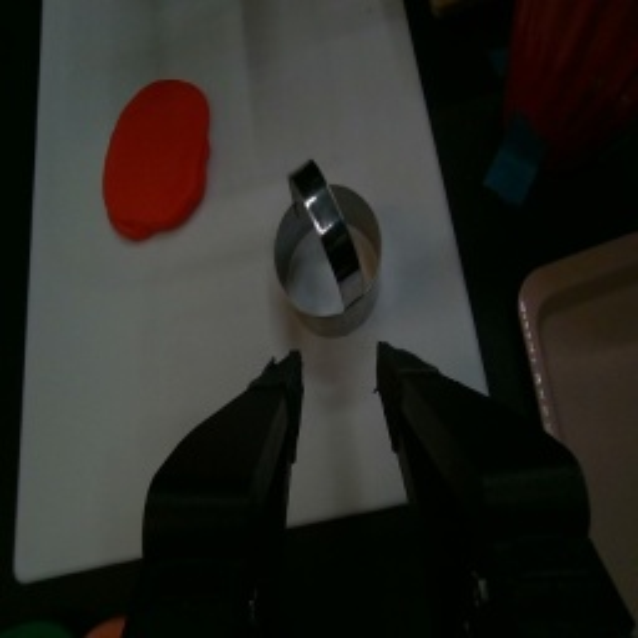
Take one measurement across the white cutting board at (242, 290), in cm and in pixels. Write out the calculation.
Actual size ≈ 27.4 cm
Edges: (31, 290), (464, 290)
Apparent size = 464 − 31 = 433 px
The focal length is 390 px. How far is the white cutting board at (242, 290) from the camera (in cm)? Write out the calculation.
Depth = focal length × actual size / apparent size = 390 × 27.4 / 433 = 24.7 cm
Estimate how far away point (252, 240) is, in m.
0.241
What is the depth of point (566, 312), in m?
0.221
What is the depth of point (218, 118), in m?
0.264
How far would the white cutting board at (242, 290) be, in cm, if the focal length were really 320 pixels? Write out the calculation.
Depth = focal length × actual size / apparent size = 320 × 27.4 / 433 = 20.2 cm
